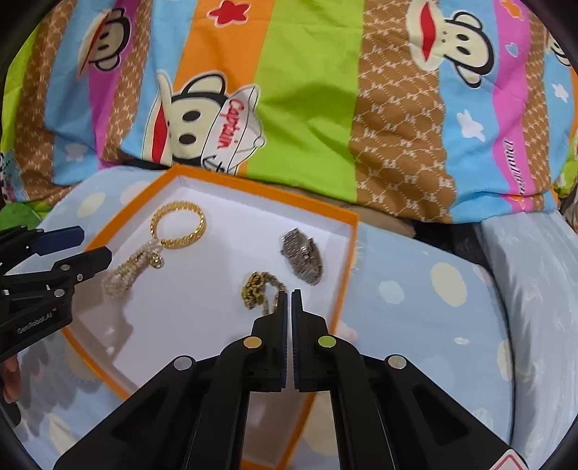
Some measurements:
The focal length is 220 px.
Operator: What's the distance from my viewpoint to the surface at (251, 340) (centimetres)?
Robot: 7.7 cm
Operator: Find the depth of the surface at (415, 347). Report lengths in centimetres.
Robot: 14.2 cm
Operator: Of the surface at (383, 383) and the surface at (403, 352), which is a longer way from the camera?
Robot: the surface at (403, 352)
